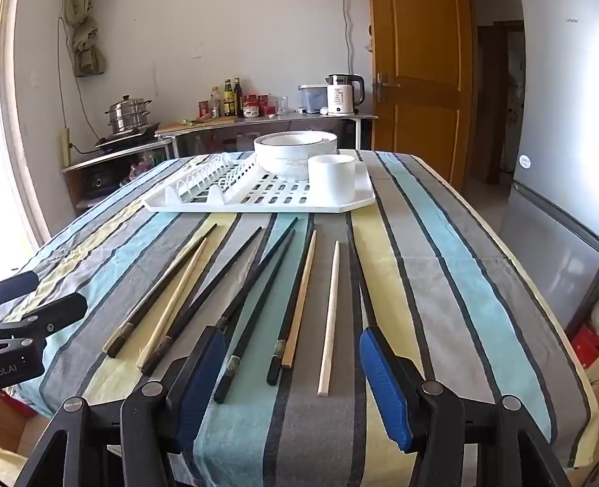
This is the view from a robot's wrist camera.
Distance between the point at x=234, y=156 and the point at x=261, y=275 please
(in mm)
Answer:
Estimated: 543 mm.
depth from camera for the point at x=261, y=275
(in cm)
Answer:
About 28.2 cm from the camera.
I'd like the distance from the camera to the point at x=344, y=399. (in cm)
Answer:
About 16.4 cm from the camera.
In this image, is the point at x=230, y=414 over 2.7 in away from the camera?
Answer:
yes
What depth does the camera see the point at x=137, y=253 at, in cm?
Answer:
32.8 cm from the camera.
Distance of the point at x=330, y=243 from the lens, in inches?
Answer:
It's 13.1 in away.
